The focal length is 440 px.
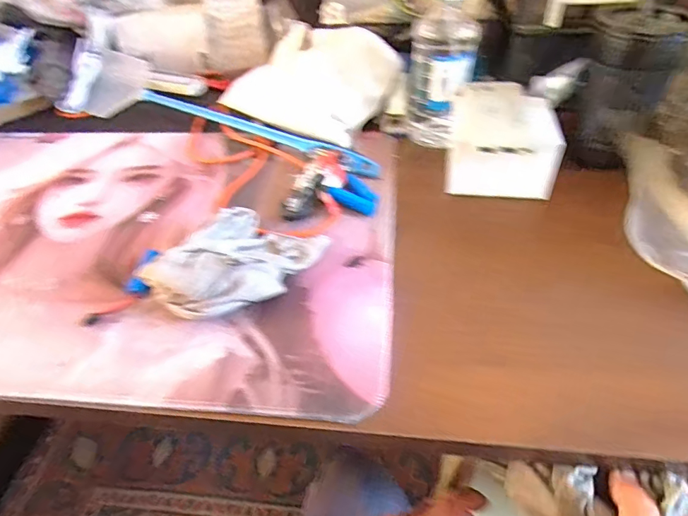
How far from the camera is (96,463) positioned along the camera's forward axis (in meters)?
1.089

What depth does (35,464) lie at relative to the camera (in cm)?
108.8

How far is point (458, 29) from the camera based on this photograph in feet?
1.607

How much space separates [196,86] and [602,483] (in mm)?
708

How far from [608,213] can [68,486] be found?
1.226 metres

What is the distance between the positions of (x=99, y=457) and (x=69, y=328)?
900 mm

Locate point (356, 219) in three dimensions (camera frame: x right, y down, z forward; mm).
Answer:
(13, -40, 457)

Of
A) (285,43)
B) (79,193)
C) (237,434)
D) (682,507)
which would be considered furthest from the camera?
(237,434)

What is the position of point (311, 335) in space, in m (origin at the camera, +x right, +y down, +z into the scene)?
(-0.026, 0.063, 0.363)

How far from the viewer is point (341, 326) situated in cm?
36.9

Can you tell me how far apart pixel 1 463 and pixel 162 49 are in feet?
3.255

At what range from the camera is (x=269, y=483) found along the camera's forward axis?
1030 mm

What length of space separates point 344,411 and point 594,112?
417 millimetres

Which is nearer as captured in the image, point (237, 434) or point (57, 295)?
point (57, 295)

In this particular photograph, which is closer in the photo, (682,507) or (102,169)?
(682,507)

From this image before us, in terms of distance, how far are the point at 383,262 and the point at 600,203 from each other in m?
0.240

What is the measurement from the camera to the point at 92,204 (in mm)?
517

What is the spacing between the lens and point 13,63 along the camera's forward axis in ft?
2.330

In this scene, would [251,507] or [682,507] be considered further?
[251,507]

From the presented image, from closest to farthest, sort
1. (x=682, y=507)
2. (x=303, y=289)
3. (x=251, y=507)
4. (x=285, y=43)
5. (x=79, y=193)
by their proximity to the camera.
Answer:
(x=682, y=507) → (x=303, y=289) → (x=79, y=193) → (x=285, y=43) → (x=251, y=507)

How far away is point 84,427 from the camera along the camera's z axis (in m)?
1.176

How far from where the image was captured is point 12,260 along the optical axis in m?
0.455

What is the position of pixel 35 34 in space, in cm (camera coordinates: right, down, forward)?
(-50.2, -36.3, 72.5)
